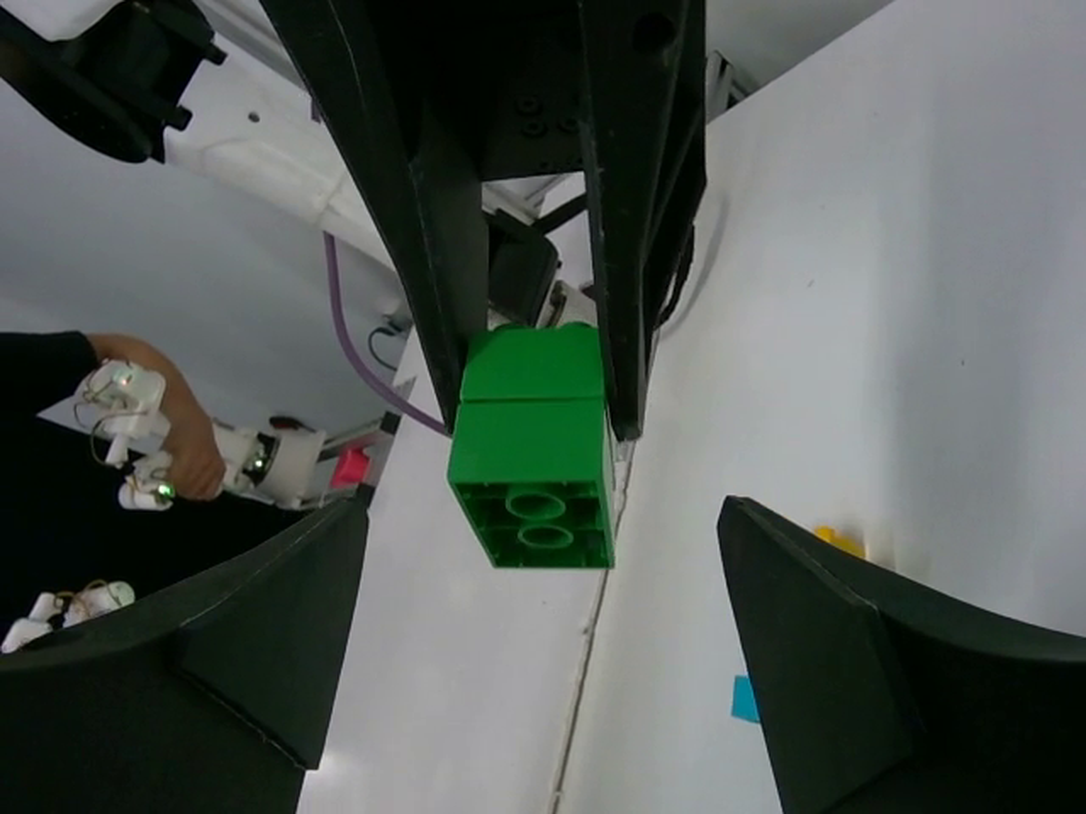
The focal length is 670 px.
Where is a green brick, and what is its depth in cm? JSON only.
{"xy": [530, 462], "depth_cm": 13.4}
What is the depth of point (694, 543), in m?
0.417
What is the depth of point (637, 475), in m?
0.490
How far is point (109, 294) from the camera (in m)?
1.272
